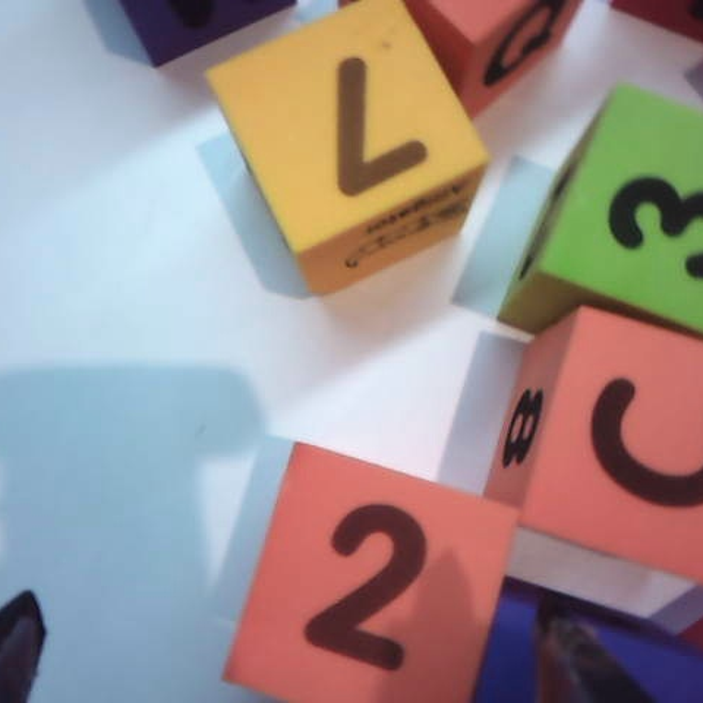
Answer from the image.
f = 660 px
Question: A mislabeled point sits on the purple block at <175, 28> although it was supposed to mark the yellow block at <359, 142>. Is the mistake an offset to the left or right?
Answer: left

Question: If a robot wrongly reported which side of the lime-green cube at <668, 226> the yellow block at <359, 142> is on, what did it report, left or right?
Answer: right

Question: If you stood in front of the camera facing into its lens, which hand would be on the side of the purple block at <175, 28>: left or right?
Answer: right

